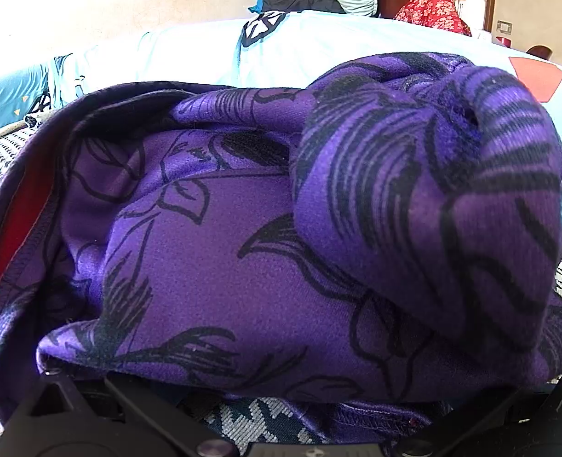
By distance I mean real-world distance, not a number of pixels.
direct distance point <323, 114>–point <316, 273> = 0.04 m.
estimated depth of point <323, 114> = 0.08 m.
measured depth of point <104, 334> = 0.08 m.
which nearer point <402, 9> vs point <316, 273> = Point <316, 273>.
